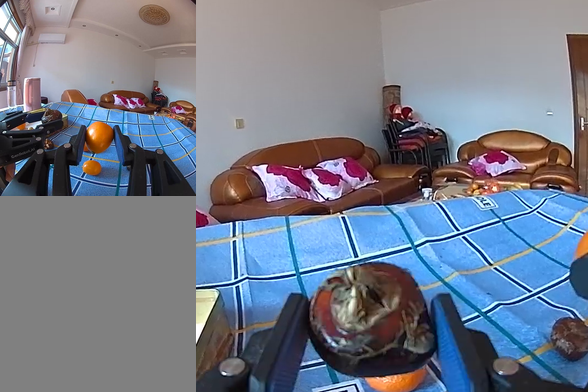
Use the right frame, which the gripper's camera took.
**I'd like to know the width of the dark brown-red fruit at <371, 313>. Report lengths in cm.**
Something like 4.0 cm.

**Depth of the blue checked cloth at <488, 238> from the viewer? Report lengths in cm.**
About 45.4 cm from the camera.

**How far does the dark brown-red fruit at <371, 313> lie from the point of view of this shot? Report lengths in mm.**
101 mm or so.

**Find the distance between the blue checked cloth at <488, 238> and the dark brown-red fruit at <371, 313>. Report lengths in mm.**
Approximately 392 mm.

